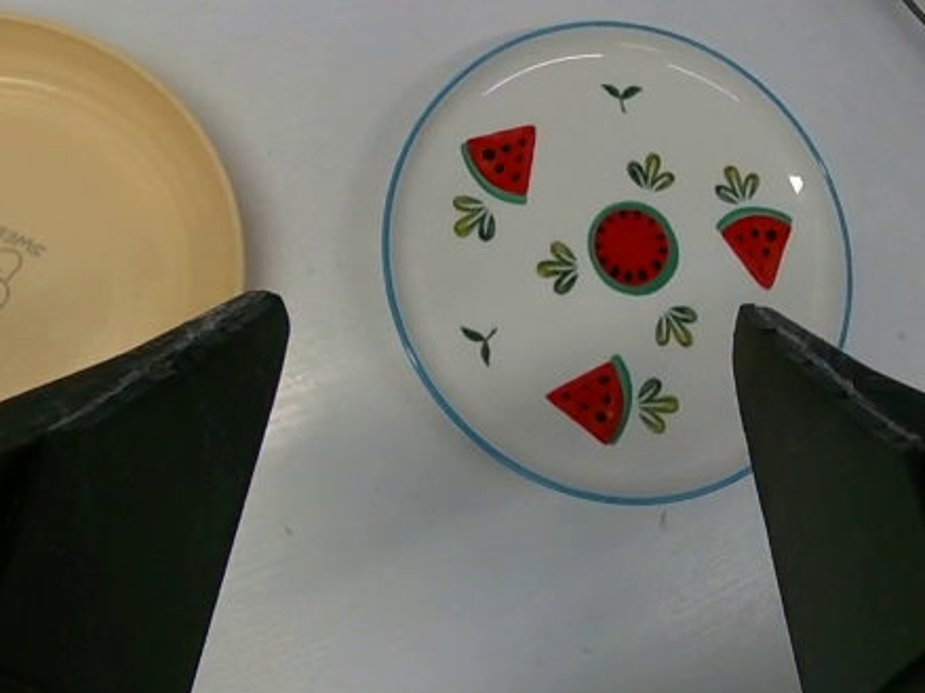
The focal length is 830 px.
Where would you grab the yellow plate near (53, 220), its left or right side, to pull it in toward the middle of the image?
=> right
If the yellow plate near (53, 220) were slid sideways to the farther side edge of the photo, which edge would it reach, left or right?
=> right
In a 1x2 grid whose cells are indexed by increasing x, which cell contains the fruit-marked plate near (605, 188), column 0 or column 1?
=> column 1
